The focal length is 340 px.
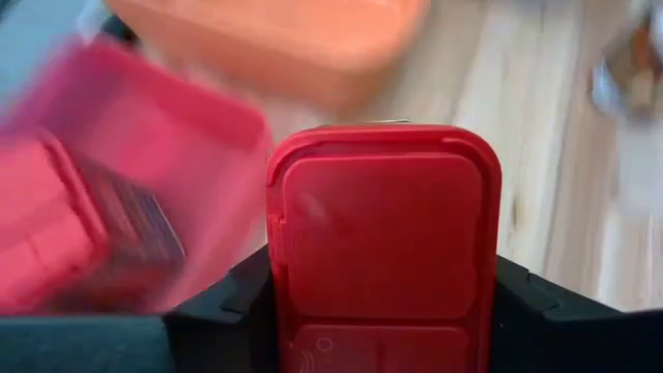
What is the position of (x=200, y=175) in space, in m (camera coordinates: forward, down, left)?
(0.231, -0.010, 0.092)

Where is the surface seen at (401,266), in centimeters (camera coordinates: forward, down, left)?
(7.0, 1.6, -1.4)

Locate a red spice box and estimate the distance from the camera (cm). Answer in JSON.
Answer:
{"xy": [383, 233], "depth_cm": 7.0}

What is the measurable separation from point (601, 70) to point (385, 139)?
0.893ft

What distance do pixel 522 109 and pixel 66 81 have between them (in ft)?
1.022

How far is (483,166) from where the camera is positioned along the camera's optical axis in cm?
6.7

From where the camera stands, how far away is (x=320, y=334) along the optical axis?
2.89 inches

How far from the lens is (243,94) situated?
0.245m

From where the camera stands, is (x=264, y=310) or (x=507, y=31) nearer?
(x=264, y=310)

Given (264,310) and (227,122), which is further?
(227,122)

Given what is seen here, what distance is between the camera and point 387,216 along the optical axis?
69 mm

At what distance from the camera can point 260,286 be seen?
0.068 metres

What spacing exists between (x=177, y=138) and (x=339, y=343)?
0.696ft

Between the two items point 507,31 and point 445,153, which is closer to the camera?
point 445,153

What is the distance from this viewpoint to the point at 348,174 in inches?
2.70

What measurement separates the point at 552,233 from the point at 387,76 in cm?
15.7

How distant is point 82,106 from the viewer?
23.0 cm

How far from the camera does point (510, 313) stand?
65mm
